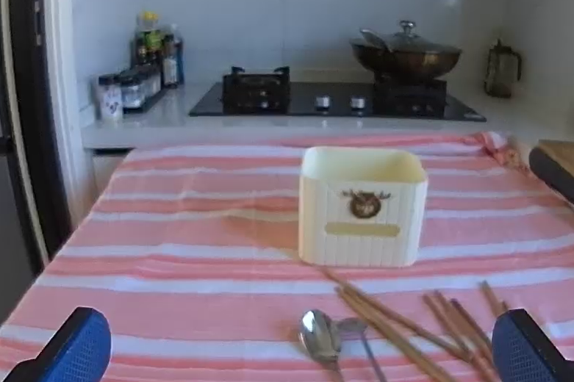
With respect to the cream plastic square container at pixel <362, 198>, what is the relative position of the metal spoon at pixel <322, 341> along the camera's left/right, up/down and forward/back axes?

Left: 0.054 metres / down: 0.144 metres / back: 0.106 metres.

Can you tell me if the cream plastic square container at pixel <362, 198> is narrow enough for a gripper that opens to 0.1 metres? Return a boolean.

False

